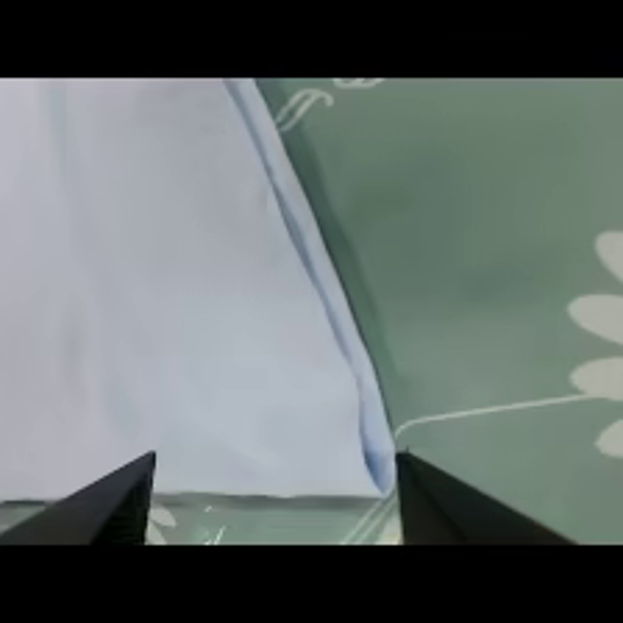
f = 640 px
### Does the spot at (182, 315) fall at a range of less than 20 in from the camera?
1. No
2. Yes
2

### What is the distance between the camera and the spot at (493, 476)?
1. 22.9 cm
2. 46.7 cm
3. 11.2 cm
1

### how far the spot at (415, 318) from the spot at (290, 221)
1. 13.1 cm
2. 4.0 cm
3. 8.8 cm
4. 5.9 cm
4

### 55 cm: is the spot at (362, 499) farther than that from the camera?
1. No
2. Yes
1

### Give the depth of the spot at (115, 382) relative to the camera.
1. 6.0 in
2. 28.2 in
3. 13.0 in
3

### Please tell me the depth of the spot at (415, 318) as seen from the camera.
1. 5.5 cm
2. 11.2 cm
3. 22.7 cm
3

